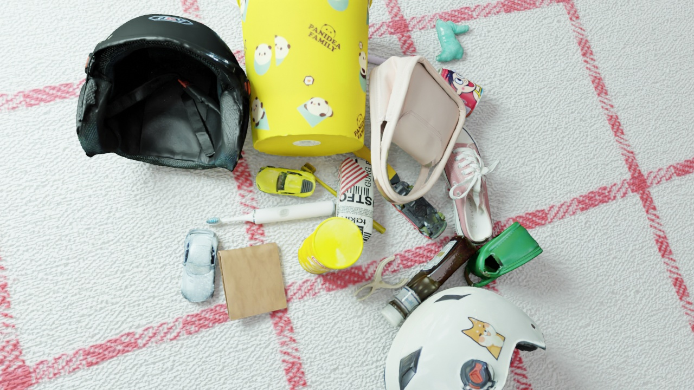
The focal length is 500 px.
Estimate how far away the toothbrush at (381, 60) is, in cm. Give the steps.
Edge pixels: (368, 57), (440, 70)
True span across the line of sight ≈ 14.5 cm
Apparent span = √((440 - 368)² + (70 - 57)²) = 73 px
Depth = focal length × true span / apparent span = 500 × 14.5 / 73 = 99.3 cm
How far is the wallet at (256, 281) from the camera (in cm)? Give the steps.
Edge pixels: (247, 246), (258, 314)
True span across the line of sight ≈ 11.4 cm
Apparent span = √((258 - 247)² + (314 - 246)²) = 69 px
Depth = focal length × true span / apparent span = 500 × 11.4 / 69 = 82.6 cm
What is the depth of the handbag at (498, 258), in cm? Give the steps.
Edge pixels: (466, 282), (531, 236)
True span across the line of sight ≈ 13.9 cm
Apparent span = √((531 - 466)² + (282 - 236)²) = 80 px
Depth = focal length × true span / apparent span = 500 × 13.9 / 80 = 86.9 cm
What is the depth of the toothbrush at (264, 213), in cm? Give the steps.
Edge pixels: (206, 222), (335, 207)
True span across the line of sight ≈ 22.4 cm
Apparent span = √((335 - 206)² + (222 - 207)²) = 130 px
Depth = focal length × true span / apparent span = 500 × 22.4 / 130 = 86.2 cm
